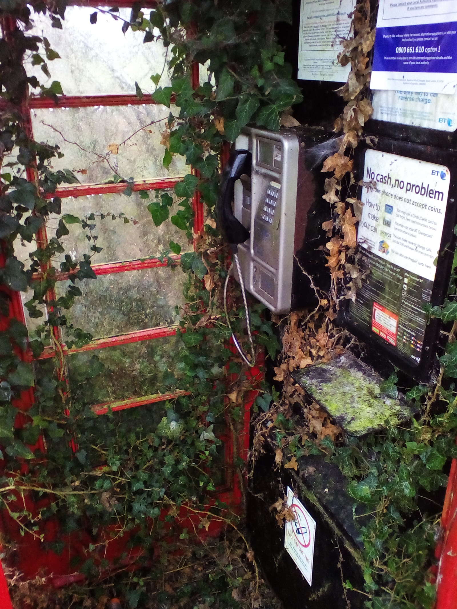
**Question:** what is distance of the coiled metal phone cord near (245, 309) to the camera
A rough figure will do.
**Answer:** 5 ft.

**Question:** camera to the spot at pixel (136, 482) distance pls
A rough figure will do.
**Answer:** 6 ft.

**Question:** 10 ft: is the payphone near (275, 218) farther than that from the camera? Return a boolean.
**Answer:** False

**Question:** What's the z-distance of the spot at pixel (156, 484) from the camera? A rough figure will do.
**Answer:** 6 ft.

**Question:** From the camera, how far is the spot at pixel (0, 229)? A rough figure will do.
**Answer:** 5 ft.

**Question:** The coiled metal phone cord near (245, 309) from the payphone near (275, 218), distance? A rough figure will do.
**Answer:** 1 ft.

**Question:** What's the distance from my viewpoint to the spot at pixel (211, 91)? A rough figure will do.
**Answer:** 5 ft.

